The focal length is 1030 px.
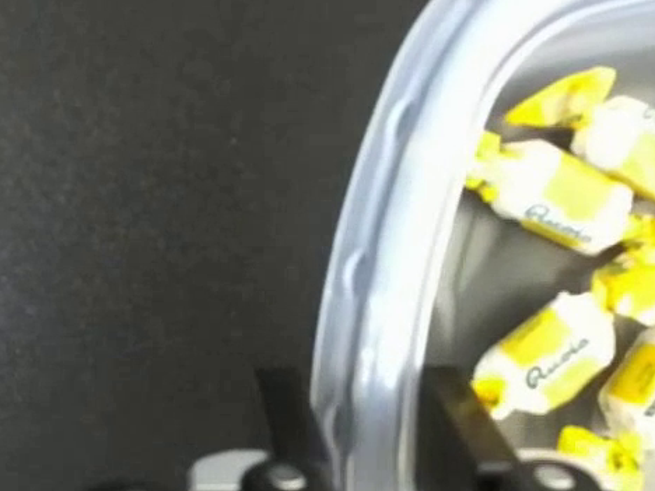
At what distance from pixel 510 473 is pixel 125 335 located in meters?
0.112

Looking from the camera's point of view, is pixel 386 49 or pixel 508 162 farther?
pixel 386 49

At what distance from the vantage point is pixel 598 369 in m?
0.219

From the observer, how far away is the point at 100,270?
22.1cm

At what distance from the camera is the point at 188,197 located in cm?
22.4

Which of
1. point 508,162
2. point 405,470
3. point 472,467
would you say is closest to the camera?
point 472,467

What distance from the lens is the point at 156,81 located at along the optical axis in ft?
0.729

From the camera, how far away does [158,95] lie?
0.730 ft

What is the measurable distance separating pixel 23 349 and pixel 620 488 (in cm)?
13.2

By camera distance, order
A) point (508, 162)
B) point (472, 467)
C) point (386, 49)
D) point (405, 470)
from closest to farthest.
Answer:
point (472, 467) → point (405, 470) → point (508, 162) → point (386, 49)

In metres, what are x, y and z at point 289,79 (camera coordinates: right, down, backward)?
(-0.009, -0.036, -0.227)

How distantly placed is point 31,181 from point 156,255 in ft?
0.103

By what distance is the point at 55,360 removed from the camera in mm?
220

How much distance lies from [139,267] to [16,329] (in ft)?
0.100

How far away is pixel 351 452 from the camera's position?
160 millimetres

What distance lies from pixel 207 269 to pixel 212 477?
0.092 m

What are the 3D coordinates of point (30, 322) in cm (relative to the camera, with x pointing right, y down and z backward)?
(-6.5, 1.7, -21.9)

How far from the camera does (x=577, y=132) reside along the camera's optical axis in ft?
0.695

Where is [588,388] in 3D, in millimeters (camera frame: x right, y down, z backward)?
(55, 31, -226)

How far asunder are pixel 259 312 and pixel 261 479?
102 mm

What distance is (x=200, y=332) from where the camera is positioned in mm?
225

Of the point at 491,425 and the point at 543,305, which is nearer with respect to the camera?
the point at 491,425

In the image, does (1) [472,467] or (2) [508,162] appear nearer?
(1) [472,467]
